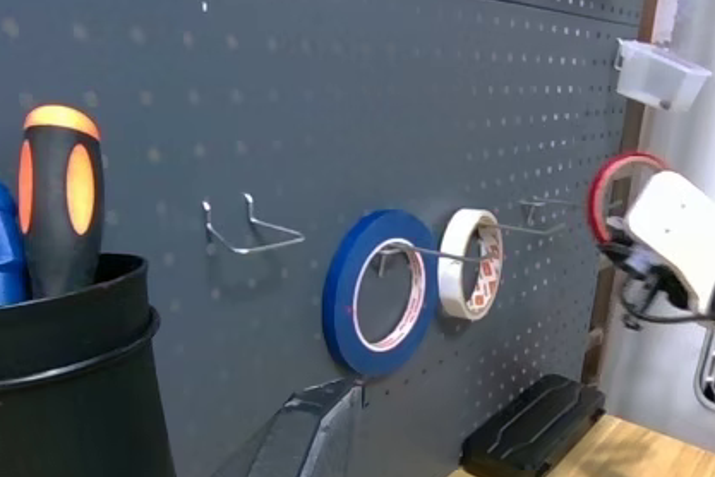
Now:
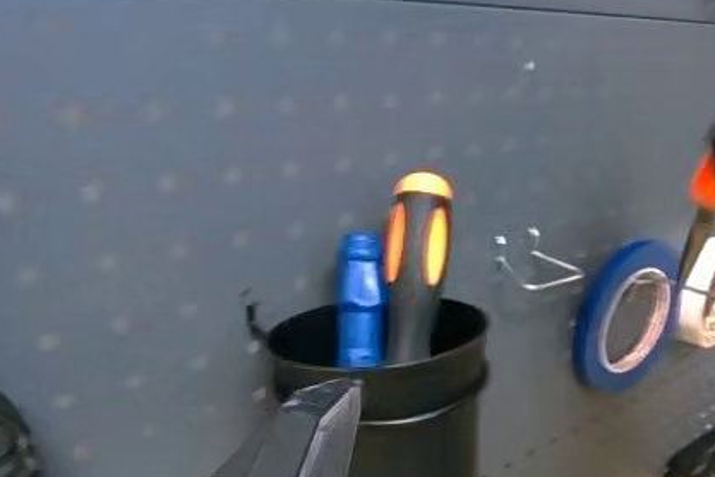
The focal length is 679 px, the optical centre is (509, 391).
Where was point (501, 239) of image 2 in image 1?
[206, 205]
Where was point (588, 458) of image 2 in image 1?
[366, 447]
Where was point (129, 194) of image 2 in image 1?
out of view
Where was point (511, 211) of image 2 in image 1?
[213, 174]
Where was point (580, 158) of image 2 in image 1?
[291, 119]
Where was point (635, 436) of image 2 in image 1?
[416, 420]
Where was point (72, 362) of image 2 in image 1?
out of view
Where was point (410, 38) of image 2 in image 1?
out of view
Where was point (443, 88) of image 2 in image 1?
[89, 25]
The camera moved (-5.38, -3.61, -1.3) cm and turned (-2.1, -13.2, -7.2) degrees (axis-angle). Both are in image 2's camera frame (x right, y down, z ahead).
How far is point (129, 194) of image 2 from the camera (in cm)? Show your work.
Match in image 1: out of view, so can't triangulate
Depth by eye ≈ 23.6 cm
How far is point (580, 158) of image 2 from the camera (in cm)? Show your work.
Match in image 1: (291, 119)
Lens distortion: small
Corrected for the turn = (291, 119) rotated by (2.1, 13.2, 7.2) degrees = (488, 86)
Shift in x = 488 - 580 = -92 px
Pixels from centre = 488 - 509 = -21 px
Depth = (focal length × move right - pixels from centre × move ahead) / shift = (679 × (-5.38) - (-21) × (-1.3)) / (-92) = (-3653.02 - 27.3) / (-92) = -3680.32 / (-92) = 40.0 cm
